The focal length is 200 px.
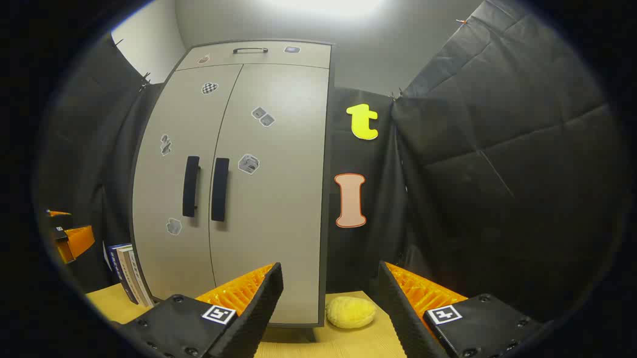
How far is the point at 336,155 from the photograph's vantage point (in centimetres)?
102.8

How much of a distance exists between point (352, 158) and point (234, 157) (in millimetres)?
737

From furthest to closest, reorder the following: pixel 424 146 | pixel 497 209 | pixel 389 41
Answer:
pixel 389 41
pixel 424 146
pixel 497 209

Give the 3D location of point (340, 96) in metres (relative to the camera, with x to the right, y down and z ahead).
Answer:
(0.131, -0.596, 1.130)

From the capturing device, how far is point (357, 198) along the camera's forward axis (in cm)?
99.9

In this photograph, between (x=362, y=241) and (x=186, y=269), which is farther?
(x=362, y=241)

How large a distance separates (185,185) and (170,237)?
159mm

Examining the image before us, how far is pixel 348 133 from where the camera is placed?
107.1 cm

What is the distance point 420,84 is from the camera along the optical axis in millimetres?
632

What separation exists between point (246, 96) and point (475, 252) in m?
0.771

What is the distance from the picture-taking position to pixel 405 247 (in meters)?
0.785

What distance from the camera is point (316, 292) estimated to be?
0.390 m

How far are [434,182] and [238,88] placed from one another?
663mm

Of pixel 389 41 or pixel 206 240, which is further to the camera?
pixel 389 41

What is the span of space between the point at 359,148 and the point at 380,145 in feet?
0.397

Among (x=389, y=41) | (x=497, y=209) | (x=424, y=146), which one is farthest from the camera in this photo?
(x=389, y=41)

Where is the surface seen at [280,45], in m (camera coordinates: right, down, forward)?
(-0.131, -0.489, 0.485)

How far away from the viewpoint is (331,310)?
1.677 ft

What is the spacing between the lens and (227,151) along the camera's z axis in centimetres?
40.6

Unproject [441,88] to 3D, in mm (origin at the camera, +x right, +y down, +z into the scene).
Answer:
(409, -355, 502)

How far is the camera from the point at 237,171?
1.327 ft

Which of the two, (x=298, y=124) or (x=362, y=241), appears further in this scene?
(x=362, y=241)

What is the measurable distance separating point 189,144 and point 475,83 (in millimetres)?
794
